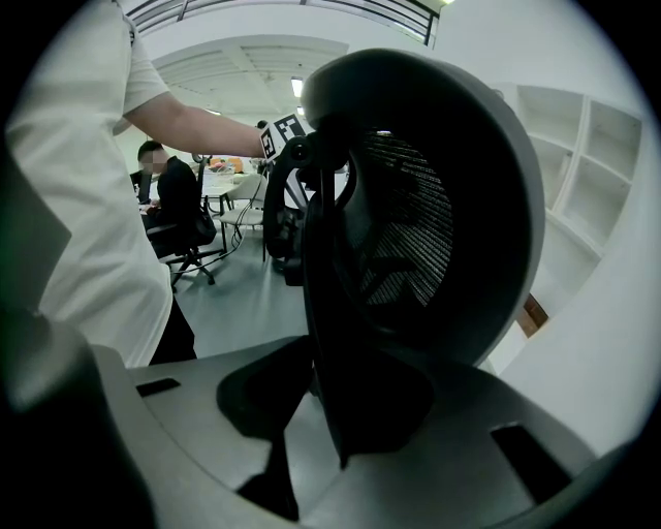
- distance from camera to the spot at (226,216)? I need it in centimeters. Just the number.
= 132.4
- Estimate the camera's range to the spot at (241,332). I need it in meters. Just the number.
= 0.948
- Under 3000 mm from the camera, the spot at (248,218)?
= Yes.
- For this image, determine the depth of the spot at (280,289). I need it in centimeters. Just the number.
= 132.0
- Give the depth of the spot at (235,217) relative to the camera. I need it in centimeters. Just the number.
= 133.2
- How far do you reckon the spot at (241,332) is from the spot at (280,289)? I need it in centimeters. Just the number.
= 48.2
